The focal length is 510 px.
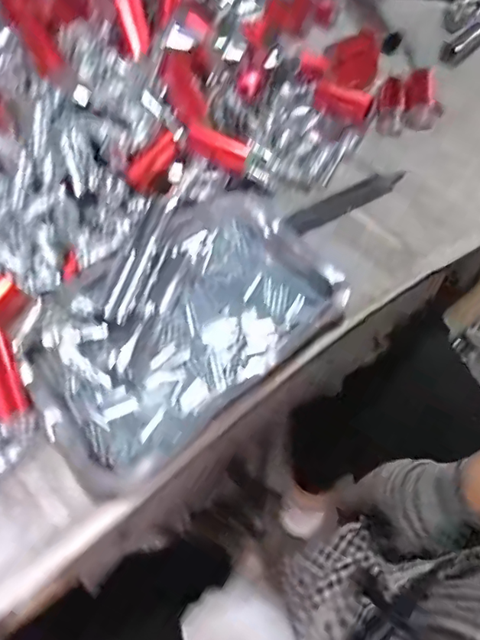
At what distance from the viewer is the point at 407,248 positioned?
1.581ft

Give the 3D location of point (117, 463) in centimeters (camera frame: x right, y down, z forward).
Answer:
(-9.0, 10.5, 37.1)

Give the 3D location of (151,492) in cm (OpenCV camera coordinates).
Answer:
(-6.4, 12.6, 36.9)

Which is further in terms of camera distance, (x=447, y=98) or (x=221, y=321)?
(x=447, y=98)

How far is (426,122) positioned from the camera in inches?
22.15

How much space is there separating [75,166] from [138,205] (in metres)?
0.064

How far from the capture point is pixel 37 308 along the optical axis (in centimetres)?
41.7

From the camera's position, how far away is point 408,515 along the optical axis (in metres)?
0.398

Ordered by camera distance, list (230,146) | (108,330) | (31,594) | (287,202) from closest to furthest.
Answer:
(31,594)
(108,330)
(230,146)
(287,202)

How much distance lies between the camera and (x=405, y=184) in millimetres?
514

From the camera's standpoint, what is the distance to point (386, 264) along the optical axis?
0.475 meters

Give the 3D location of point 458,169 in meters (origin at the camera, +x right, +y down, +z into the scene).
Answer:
(0.224, -0.154, 0.520)

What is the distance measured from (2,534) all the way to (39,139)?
0.319 metres

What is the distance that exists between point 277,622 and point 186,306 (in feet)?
0.894

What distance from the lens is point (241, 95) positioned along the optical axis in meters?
0.546

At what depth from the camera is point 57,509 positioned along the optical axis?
0.370m

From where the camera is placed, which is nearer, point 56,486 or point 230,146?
point 56,486

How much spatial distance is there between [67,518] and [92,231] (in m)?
0.239

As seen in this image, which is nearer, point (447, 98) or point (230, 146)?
point (230, 146)

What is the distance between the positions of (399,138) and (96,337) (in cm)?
39.9

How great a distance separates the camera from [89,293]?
0.432 metres

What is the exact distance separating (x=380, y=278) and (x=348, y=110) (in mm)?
211

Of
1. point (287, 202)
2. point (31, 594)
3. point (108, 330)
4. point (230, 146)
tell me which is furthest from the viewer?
point (287, 202)
